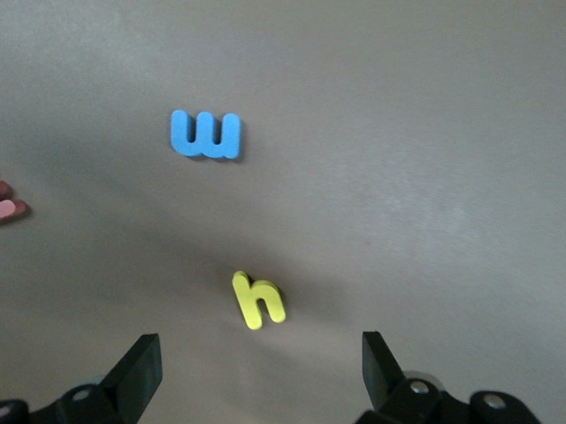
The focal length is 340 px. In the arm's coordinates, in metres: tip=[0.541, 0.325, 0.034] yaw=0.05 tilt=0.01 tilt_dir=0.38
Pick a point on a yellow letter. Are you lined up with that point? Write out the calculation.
Yellow letter: at (266, 291)
Spot straight below the gripper: (265, 309)
Offset right in the picture ≈ 0.001 m
Offset up in the picture ≈ 0.011 m
Picture right, in the arm's axes = (cos(yaw), sin(yaw)) = (cos(0.05), sin(0.05)) = (0.999, 0.050)
Picture up, in the arm's axes = (-sin(yaw), cos(yaw)) = (-0.050, 0.999)
Move = offset right * picture right + offset up * picture up = 0.001 * (0.999, 0.050) + 0.011 * (-0.050, 0.999) = (0.000, 0.011) m
Target = tip + move = (0.541, 0.325) + (0.000, 0.011) = (0.541, 0.336) m
Length of the move = sqrt(0.000^2 + 0.011^2) = 0.011 m
Lined up (within 0.02 m)? 0.011 < 0.02, so yes
